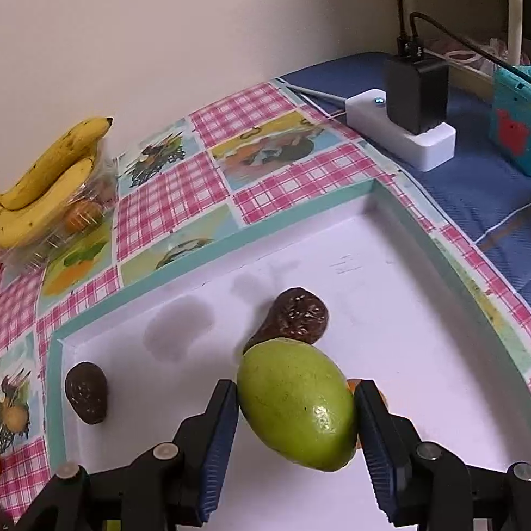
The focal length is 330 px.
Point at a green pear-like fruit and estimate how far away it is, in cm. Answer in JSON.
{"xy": [295, 396], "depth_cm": 9.7}
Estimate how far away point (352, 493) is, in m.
0.155
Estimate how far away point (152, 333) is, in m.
0.235
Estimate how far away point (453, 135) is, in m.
0.244
